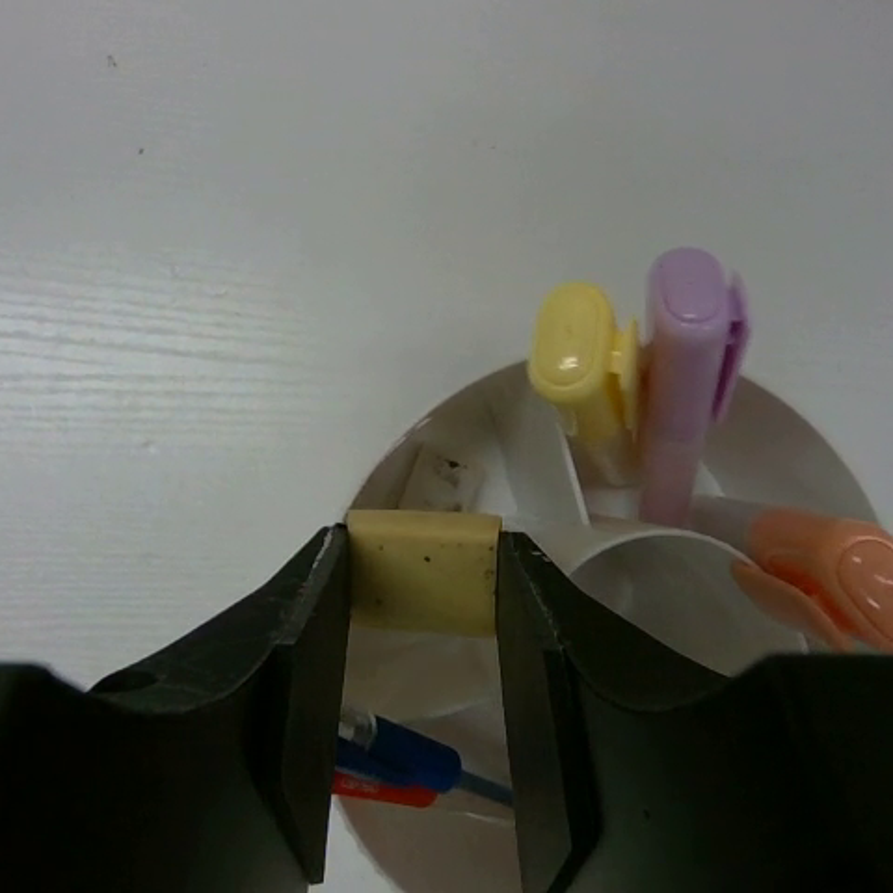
[request] If this photo were flipped top-to-bottom, on which side would the yellow marker near <583, 367> appear, right or left?
[reply] Right.
[request] If a banner gradually covered the image from the top down, which of the purple marker near <698, 324> or the tan eraser block near <421, 566> would be hidden first?
[reply] The purple marker.
[request] Suppose the yellow marker near <583, 367> gets flicked horizontally so it leaves the picture as soon as possible. Does it go left or right?
[reply] Right.
[request] If the camera were pointing due south, would the purple marker near <698, 324> be west or east of the tan eraser block near <421, 566>?
[reply] West.
[request] Facing the camera, which way do I nudge the purple marker near <698, 324> so it gets nearer the tan eraser block near <421, 566>, my left or right?
[reply] Right.
